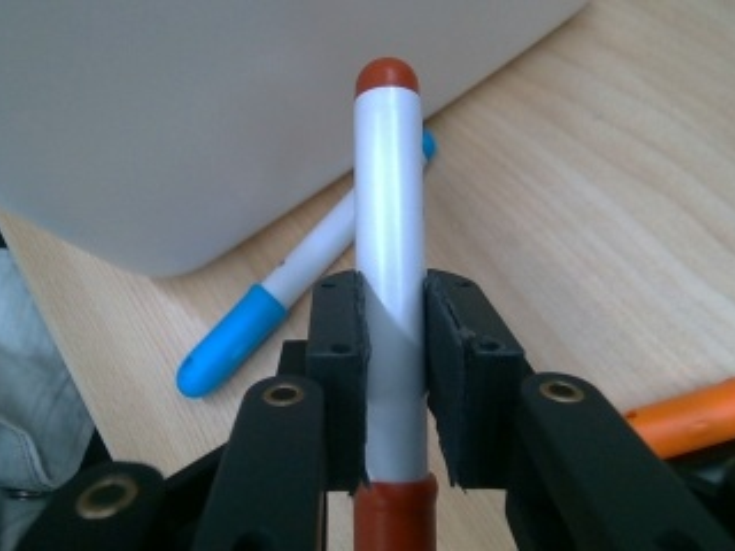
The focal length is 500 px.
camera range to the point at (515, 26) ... 0.19 meters
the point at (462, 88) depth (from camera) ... 0.20 meters
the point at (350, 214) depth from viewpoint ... 0.19 meters
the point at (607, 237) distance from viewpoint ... 0.19 meters
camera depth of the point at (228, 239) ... 0.19 meters
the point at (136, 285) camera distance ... 0.20 meters
